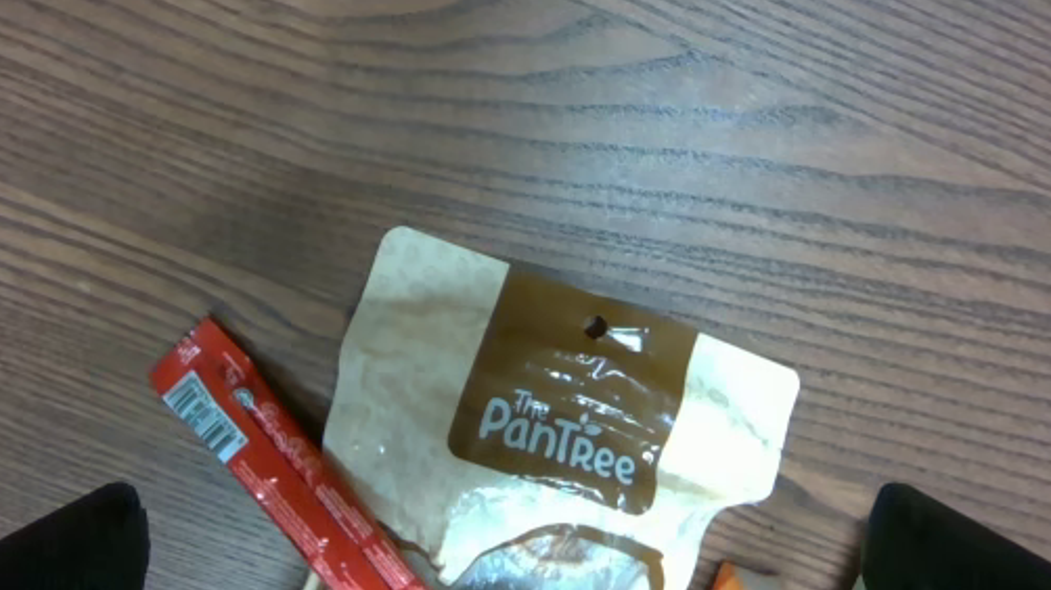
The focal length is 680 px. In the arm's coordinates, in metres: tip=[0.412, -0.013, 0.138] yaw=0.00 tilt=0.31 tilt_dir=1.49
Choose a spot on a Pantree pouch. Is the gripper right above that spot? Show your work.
Pantree pouch: pixel (549, 429)
Going straight down, the gripper lands at: (480, 328)
Gap right in the image ~ 0.022 m
Gap up in the image ~ -0.032 m
Image right, in the arm's axes = (cos(yaw), sin(yaw)) = (cos(0.00), sin(0.00)) = (1.000, 0.000)
Image up, in the arm's axes = (-sin(yaw), cos(yaw)) = (0.000, 1.000)
Move = gap right * image right + gap up * image up = 0.022 * (1.000, 0.000) + (-0.032) * (0.000, 1.000) = (0.022, -0.032) m
Goal = tip + move = (0.412, -0.013) + (0.022, -0.032) = (0.434, -0.045) m
Distance to move = sqrt(0.022**2 + (-0.032)**2) = 0.039 m
Lined up (within 0.02 m)? 0.039 >= 0.02, so no
